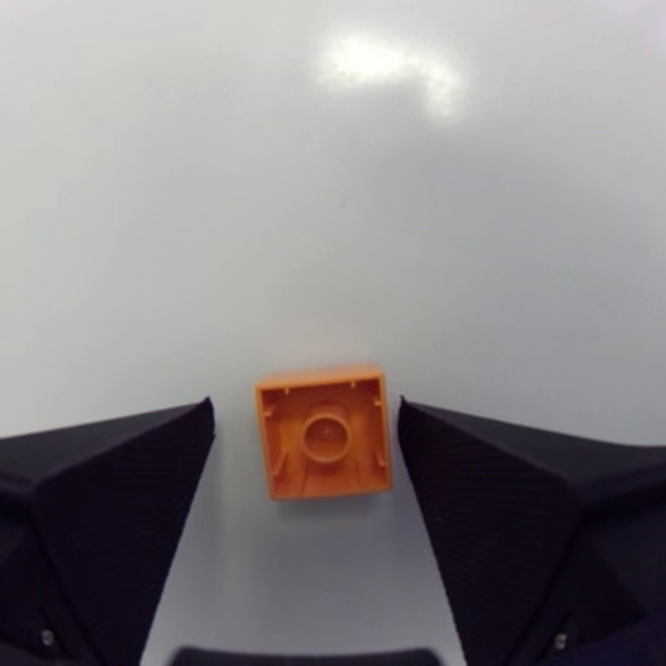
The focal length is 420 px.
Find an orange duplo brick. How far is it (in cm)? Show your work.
Location: (319, 406)
Edges: (263, 439), (385, 427)
Size in the image = sqrt((385 - 263)**2 + (439 - 427)**2) = 123 px
Actual size ~ 3.1 cm
Distance = focal length * actual size / size in the image = 420 * 3.1 / 123 = 10.6 cm
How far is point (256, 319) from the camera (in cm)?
12.3
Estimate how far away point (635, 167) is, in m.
0.112
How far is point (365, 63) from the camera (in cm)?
12.0
